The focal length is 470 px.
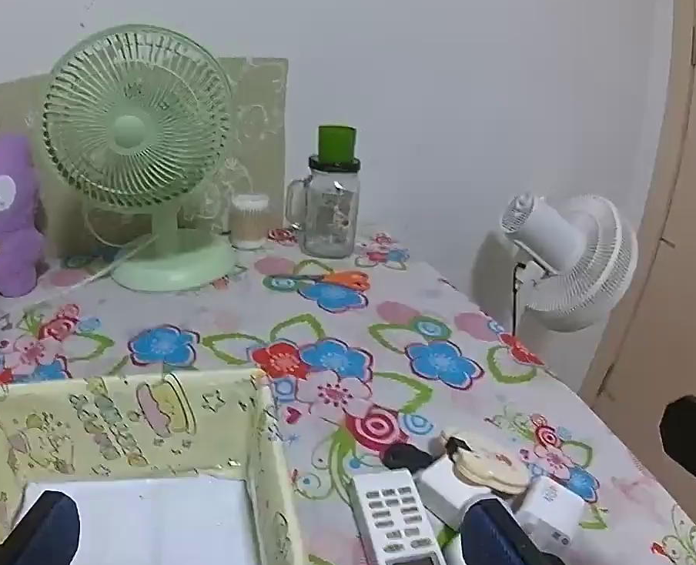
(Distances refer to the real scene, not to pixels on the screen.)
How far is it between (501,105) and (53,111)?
0.79 m

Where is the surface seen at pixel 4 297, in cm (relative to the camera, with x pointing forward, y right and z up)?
(51.6, -45.8, -0.3)

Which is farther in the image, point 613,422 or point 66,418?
point 613,422

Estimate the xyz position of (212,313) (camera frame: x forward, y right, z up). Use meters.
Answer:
(0.524, -0.154, -0.034)

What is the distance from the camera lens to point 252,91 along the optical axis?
67.3 centimetres

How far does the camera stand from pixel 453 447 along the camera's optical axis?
34.1cm

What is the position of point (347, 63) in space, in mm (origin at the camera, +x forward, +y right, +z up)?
(716, 12, 358)

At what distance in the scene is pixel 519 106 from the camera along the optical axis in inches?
35.08

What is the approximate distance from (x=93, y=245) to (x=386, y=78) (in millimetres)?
549

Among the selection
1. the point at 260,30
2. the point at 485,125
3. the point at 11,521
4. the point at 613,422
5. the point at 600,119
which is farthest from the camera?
the point at 613,422

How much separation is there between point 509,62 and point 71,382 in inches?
36.18

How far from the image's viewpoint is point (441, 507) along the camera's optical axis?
0.994 ft

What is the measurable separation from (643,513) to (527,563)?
36.2 cm

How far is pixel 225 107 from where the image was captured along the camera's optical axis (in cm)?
46.3

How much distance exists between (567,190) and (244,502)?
105.0 cm

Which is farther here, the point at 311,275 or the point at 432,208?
the point at 432,208

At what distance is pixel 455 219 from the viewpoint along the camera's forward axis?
0.95m

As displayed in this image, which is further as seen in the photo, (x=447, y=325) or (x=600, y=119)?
(x=600, y=119)

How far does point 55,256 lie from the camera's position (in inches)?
24.74

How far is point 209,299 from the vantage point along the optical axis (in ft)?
1.81

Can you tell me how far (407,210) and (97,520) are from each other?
75.4cm

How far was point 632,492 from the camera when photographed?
1.120 feet

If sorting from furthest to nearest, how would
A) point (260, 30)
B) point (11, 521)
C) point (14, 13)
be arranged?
point (260, 30)
point (14, 13)
point (11, 521)
